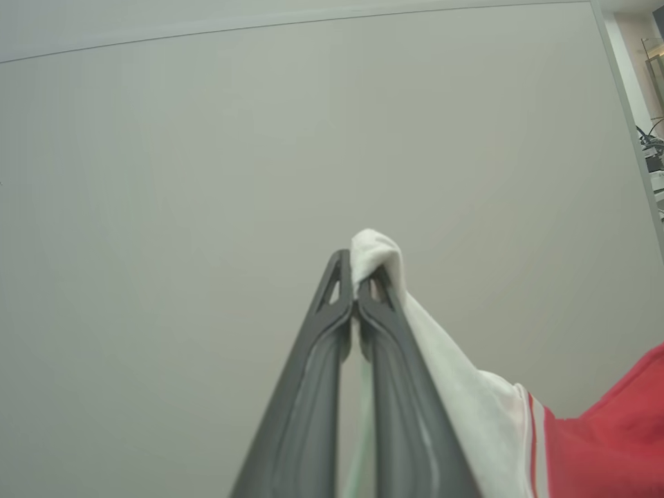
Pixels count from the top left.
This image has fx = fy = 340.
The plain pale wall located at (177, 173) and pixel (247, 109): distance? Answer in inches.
5.6 inches
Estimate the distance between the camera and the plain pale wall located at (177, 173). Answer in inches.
18.8 inches
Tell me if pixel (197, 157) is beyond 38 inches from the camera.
no
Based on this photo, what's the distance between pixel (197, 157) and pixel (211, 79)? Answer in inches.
4.9 inches
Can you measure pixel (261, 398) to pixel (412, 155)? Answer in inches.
17.0 inches
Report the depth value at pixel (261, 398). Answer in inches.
18.5 inches
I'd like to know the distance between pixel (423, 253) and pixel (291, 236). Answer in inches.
8.3 inches
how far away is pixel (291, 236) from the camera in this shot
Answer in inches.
19.5 inches
